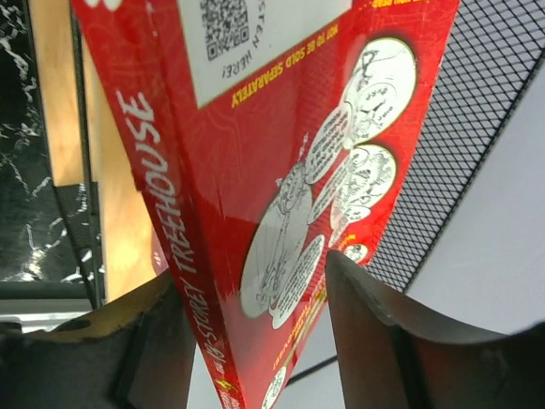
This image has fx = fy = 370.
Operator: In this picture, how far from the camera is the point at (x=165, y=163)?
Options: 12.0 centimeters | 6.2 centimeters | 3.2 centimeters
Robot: 6.2 centimeters
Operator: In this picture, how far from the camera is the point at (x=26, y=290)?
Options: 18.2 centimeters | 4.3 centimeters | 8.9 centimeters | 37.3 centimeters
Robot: 37.3 centimeters
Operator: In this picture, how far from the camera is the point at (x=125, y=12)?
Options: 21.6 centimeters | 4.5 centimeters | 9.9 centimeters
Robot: 4.5 centimeters
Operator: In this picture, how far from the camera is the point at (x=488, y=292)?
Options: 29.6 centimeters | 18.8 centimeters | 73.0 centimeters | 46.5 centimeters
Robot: 29.6 centimeters
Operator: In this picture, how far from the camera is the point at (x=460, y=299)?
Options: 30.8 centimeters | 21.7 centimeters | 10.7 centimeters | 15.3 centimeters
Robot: 30.8 centimeters
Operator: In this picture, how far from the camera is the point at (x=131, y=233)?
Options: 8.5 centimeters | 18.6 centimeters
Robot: 18.6 centimeters
